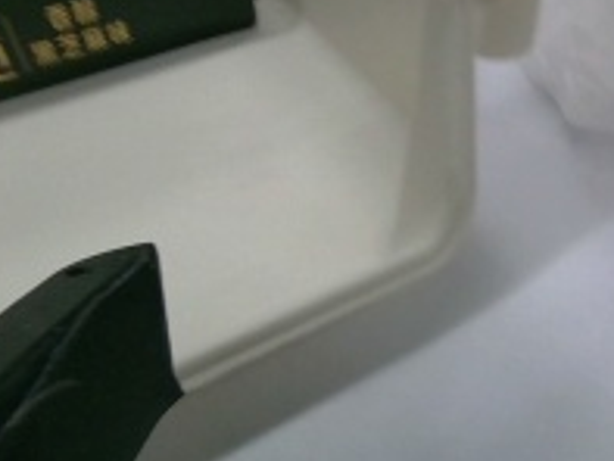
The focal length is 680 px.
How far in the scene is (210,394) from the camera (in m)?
0.167

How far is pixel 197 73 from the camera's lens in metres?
0.254

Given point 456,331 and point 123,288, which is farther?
point 456,331

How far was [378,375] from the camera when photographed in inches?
6.46

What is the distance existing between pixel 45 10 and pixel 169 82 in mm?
44

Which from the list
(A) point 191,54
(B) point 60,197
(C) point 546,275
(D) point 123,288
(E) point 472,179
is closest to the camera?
(D) point 123,288

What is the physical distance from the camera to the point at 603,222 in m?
0.189

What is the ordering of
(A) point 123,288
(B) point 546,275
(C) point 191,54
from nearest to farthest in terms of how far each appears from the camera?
1. (A) point 123,288
2. (B) point 546,275
3. (C) point 191,54

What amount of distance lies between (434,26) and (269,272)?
8.4cm

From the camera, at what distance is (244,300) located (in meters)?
0.183

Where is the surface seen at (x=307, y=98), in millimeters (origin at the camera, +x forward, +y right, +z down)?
(238, 1, -46)

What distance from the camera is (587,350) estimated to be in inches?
6.39

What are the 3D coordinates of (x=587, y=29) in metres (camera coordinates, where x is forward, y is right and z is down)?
(0.210, 0.092, -0.066)

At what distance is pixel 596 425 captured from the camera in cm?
14.9

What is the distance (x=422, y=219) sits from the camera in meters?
0.164

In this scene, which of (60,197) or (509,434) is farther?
(60,197)

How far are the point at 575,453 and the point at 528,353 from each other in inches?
1.06

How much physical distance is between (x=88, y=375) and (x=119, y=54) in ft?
0.640

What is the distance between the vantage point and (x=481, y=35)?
141 mm

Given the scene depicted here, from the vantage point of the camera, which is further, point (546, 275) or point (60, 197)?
point (60, 197)

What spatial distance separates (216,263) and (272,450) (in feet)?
0.190

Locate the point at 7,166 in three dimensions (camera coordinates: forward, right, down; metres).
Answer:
(0.227, -0.091, -0.020)

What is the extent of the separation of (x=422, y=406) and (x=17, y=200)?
136mm
